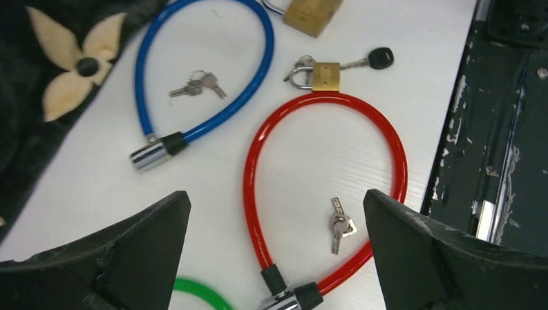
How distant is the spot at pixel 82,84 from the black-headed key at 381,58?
That's roughly 36.1 cm.
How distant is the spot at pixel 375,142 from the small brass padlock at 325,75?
That's roughly 9.4 cm.
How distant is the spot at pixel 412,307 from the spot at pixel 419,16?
That's roughly 36.7 cm.
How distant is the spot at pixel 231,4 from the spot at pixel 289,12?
That's roughly 8.7 cm.
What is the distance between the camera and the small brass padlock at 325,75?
The depth is 34.0 cm.
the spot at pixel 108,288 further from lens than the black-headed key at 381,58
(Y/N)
N
